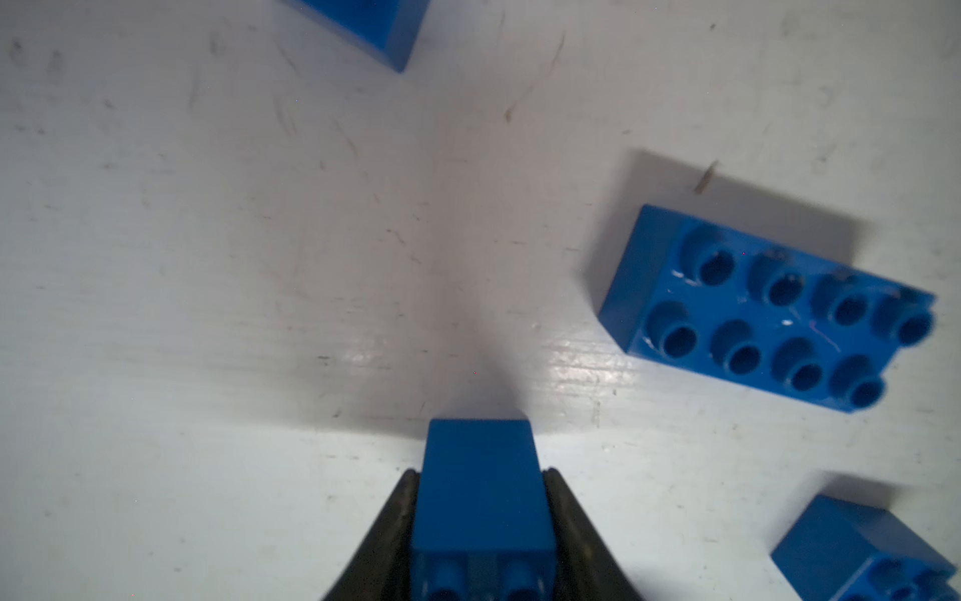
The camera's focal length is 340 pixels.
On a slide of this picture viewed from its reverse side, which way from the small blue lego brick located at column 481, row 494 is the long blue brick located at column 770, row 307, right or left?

left

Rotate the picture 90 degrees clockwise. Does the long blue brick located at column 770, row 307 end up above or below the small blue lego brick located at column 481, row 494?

below

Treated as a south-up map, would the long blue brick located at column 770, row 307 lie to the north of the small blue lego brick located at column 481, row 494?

no

